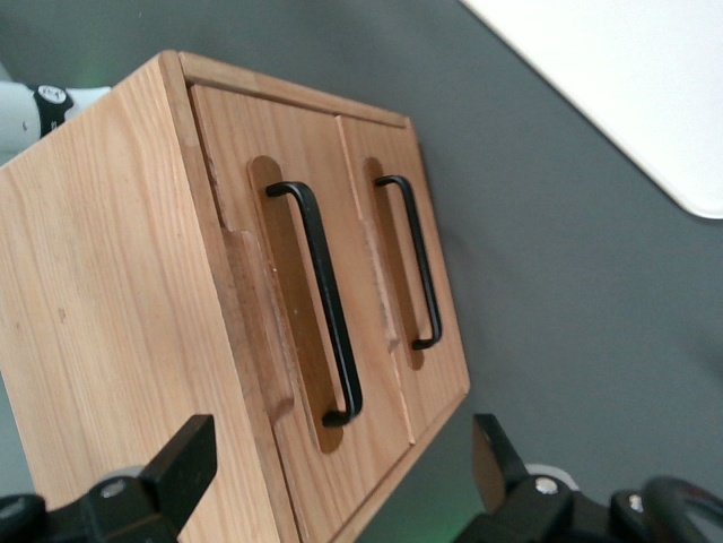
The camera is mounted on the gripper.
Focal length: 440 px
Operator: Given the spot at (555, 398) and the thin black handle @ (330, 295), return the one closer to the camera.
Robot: the thin black handle @ (330, 295)
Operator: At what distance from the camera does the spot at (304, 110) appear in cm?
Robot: About 33.3 centimetres.
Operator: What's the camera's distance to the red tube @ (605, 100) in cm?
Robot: I can't tell, because I don't see any red tube.
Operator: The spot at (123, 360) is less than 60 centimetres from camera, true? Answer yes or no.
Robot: yes
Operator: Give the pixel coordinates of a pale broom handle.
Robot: I can't spot any pale broom handle.
